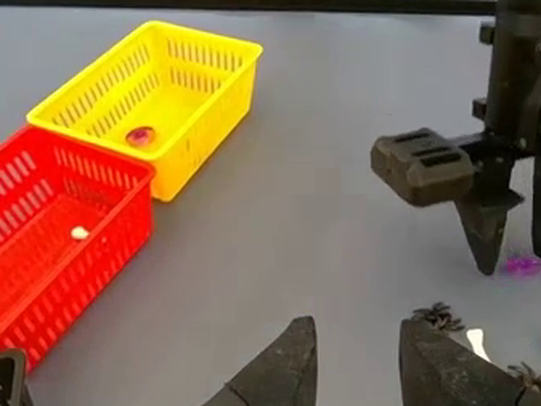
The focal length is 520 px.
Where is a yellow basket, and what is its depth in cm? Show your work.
Location: (166, 89)
Opposite edges: (108, 53), (217, 147)
Size in pixels = sqrt((217 - 108)**2 + (147 - 53)**2) = 144 px
Physical size ~ 11.8 cm
Distance from the camera = focal length * physical size / size in pixels = 520 * 11.8 / 144 = 42.6 cm
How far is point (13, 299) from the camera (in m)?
0.334
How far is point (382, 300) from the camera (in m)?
0.329
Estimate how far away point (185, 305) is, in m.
0.330
